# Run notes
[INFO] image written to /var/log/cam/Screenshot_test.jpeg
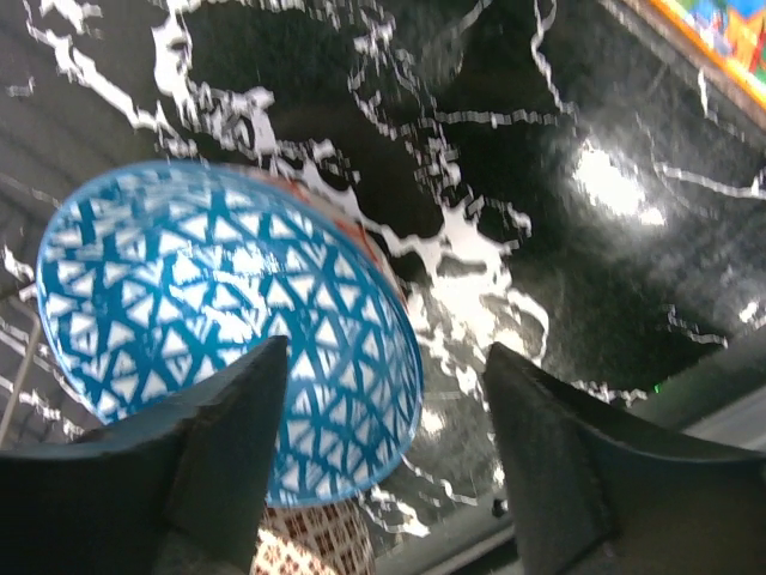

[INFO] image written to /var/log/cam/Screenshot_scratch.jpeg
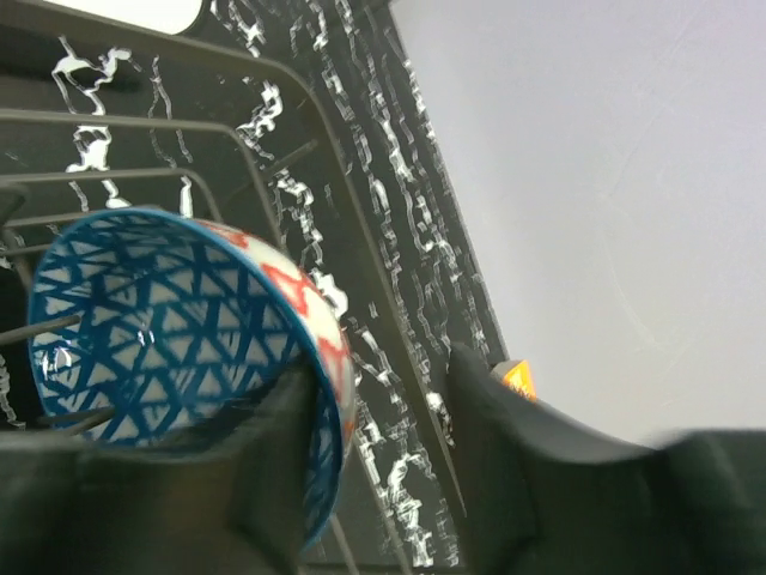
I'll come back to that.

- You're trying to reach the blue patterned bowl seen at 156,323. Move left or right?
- Left
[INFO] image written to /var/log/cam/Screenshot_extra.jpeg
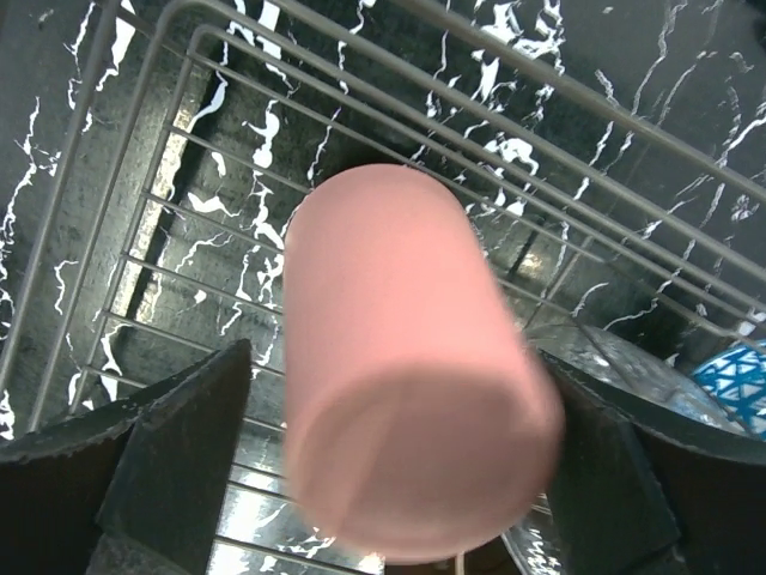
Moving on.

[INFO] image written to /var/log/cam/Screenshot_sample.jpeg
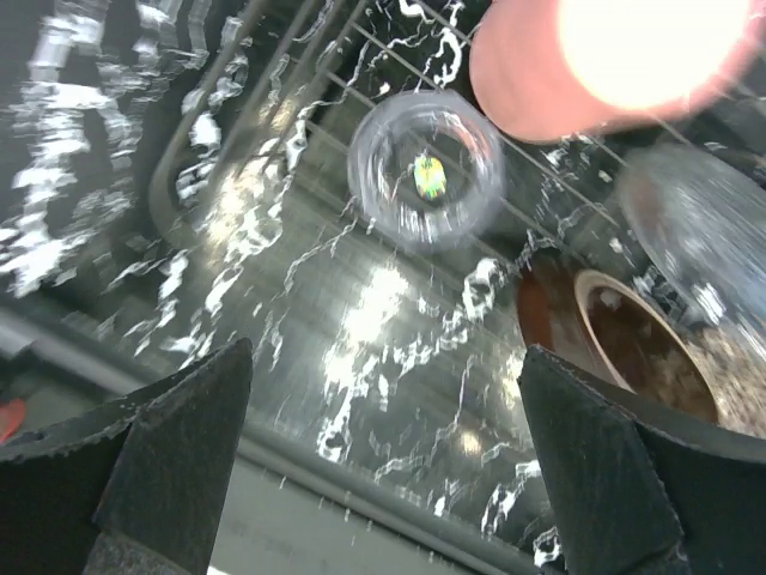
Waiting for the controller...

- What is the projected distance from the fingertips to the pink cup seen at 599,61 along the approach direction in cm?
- 7.3 centimetres
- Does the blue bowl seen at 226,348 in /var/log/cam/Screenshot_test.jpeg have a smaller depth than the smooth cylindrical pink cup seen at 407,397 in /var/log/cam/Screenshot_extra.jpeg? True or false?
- False
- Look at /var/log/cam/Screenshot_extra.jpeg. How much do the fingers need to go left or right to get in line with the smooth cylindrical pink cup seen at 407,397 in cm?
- Right 0.5 centimetres
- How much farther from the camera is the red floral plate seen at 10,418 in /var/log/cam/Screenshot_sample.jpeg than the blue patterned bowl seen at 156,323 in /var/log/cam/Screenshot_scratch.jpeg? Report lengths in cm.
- 20.7 centimetres
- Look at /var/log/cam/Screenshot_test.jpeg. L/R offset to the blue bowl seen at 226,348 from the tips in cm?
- Left 6.2 centimetres
